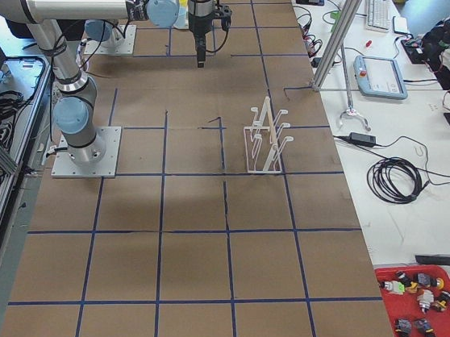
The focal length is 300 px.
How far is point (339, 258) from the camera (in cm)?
100.3
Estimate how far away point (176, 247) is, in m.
1.03
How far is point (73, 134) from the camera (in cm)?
105.9
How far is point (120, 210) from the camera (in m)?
1.11
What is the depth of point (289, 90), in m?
1.40
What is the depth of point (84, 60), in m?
1.48
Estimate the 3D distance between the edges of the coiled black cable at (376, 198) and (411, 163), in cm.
23.5
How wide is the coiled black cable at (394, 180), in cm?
20.2
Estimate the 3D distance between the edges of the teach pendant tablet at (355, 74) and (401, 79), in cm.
23.3
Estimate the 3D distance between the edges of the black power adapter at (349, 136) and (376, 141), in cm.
11.6
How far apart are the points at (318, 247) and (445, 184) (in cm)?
68.4
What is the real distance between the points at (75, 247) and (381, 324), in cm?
100.9
